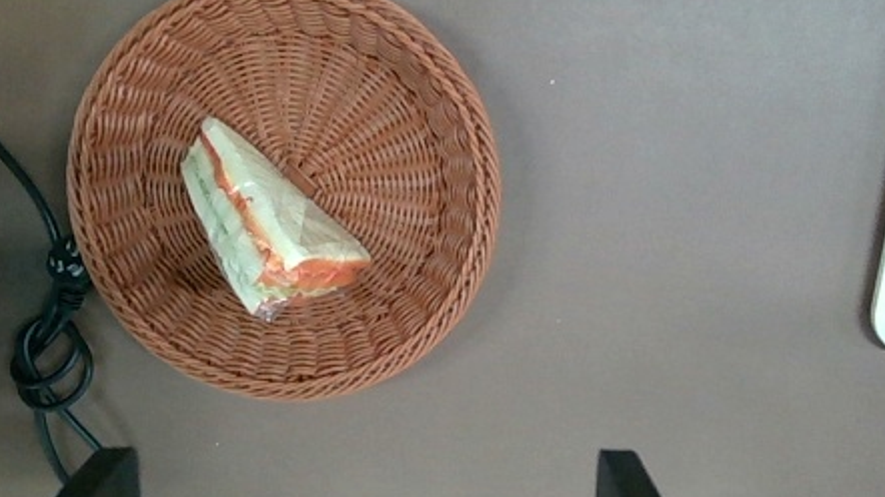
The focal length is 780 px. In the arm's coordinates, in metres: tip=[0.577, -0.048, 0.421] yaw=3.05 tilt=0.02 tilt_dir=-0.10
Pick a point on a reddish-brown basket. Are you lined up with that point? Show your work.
Reddish-brown basket: at (409, 105)
Spot straight below the gripper: (420, 192)
Error right in the picture ≈ -0.008 m
Error up in the picture ≈ 0.063 m
Picture right, in the arm's axes = (cos(yaw), sin(yaw)) = (cos(3.05), sin(3.05)) = (-0.996, 0.091)
Picture up, in the arm's axes = (-sin(yaw), cos(yaw)) = (-0.091, -0.996)
Move = error right × picture right + error up × picture up = -0.008 × (-0.996, 0.091) + 0.063 × (-0.091, -0.996) = (0.002, -0.063) m
New position = tip + move = (0.577, -0.048) + (0.002, -0.063) = (0.579, -0.111) m
Length of the move = √(0.002² + (-0.063)²) = 0.063 m
Lined up (within 0.02 m)? 0.063 ≥ 0.02, so no
